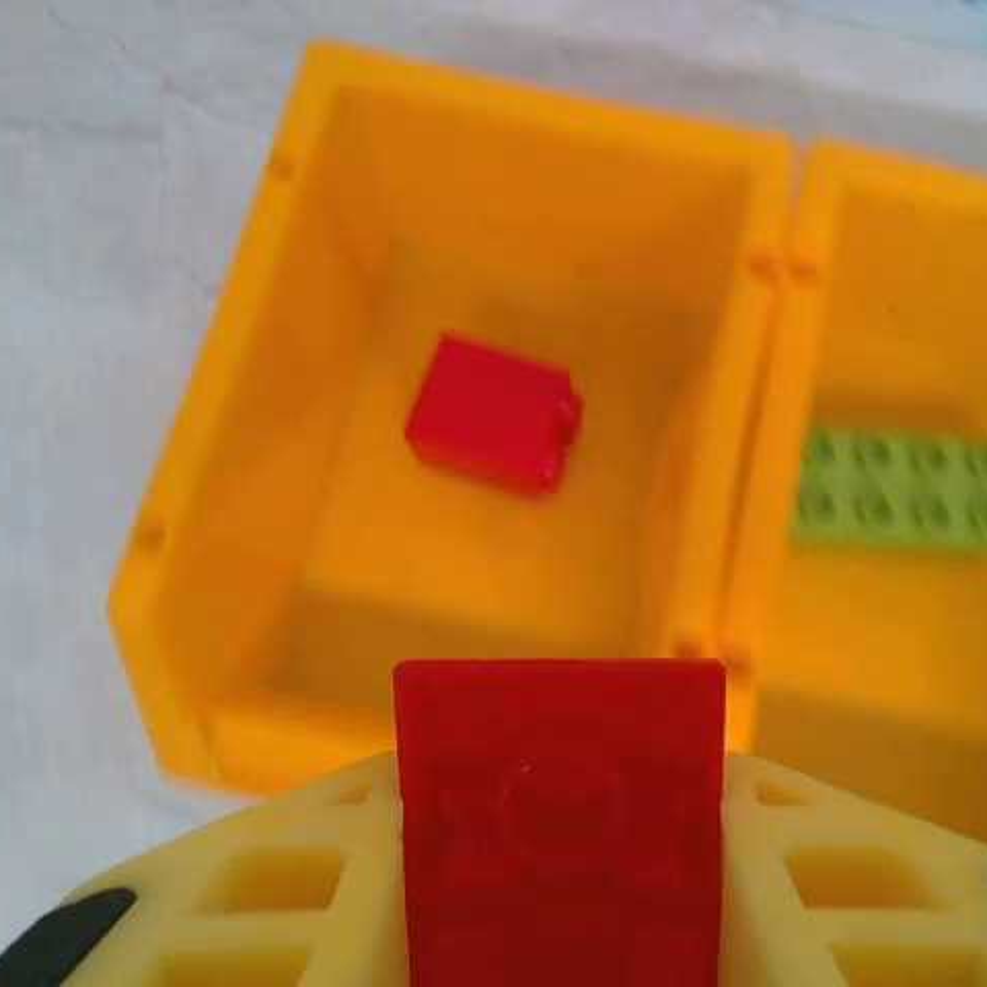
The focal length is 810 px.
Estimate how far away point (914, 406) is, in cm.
25.0
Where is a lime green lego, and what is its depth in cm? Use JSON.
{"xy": [879, 492], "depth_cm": 22.2}
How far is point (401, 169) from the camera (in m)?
0.215
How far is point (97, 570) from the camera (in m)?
0.242
